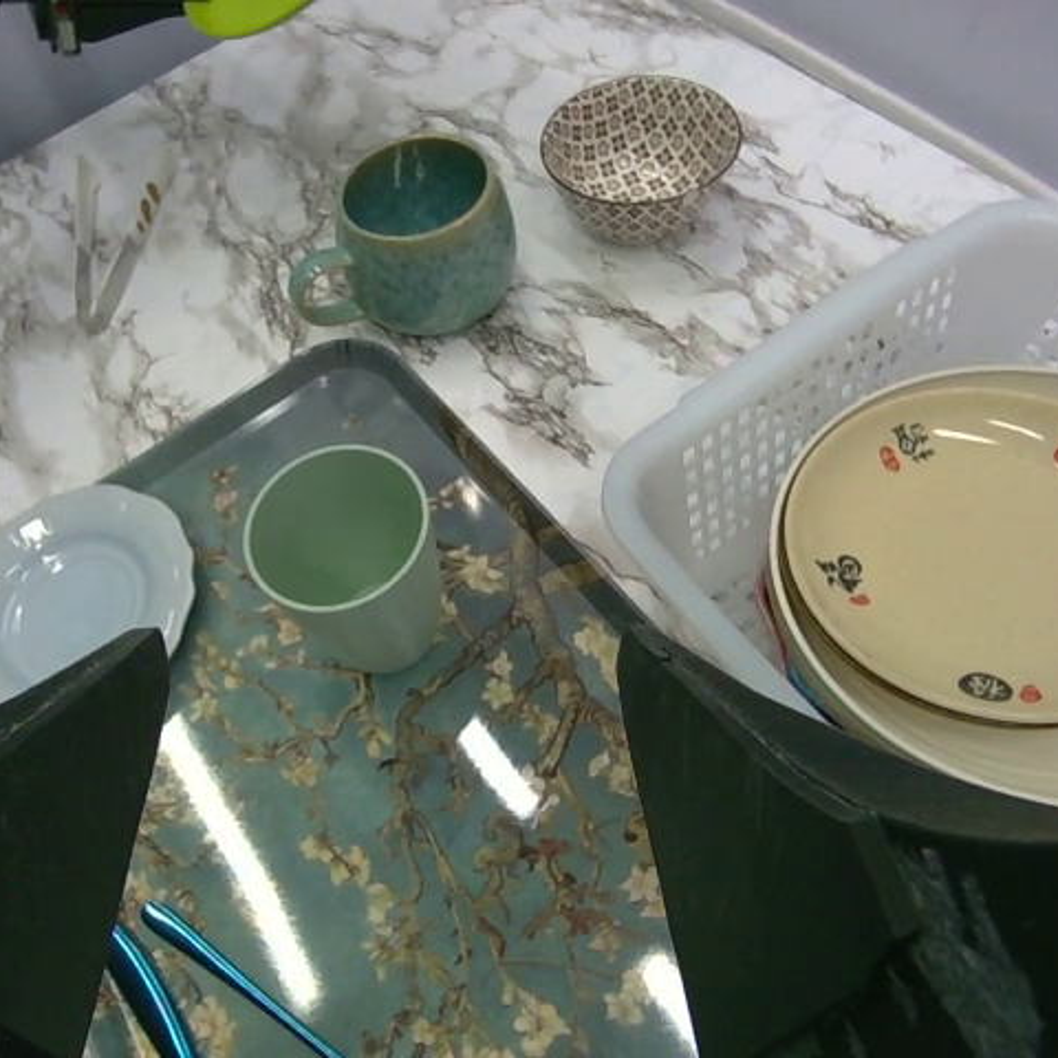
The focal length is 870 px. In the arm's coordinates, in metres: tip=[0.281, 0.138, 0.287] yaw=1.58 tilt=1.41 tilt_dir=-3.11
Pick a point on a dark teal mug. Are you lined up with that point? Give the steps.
Dark teal mug: pixel (415, 243)
Spot straight below the gripper: (501, 890)
Error right in the image ≈ -0.023 m
Error up in the image ≈ 0.316 m
Image right, in the arm's axes = (cos(yaw), sin(yaw)) = (cos(1.58), sin(1.58)) = (-0.009, 1.000)
Image up, in the arm's axes = (-sin(yaw), cos(yaw)) = (-1.000, -0.009)
Move = error right * image right + error up * image up = -0.023 * (-0.009, 1.000) + 0.316 * (-1.000, -0.009) = (-0.316, -0.026) m
Goal = tip + move = (0.281, 0.138) + (-0.316, -0.026) = (-0.035, 0.112) m
Length of the move = sqrt((-0.316)^2 + (-0.026)^2) = 0.317 m
Lined up (within 0.02 m)? 0.317 >= 0.02, so no
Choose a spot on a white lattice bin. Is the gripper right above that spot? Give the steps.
White lattice bin: pixel (1019, 285)
Spot straight below the gripper: (501, 890)
Error right in the image ≈ 0.260 m
Error up in the image ≈ 0.241 m
Image right, in the arm's axes = (cos(yaw), sin(yaw)) = (cos(1.58), sin(1.58)) = (-0.009, 1.000)
Image up, in the arm's axes = (-sin(yaw), cos(yaw)) = (-1.000, -0.009)
Move = error right * image right + error up * image up = 0.260 * (-0.009, 1.000) + 0.241 * (-1.000, -0.009) = (-0.243, 0.258) m
Goal = tip + move = (0.281, 0.138) + (-0.243, 0.258) = (0.038, 0.396) m
Length of the move = sqrt((-0.243)^2 + 0.258^2) = 0.354 m
Lined up (within 0.02 m)? 0.354 >= 0.02, so no
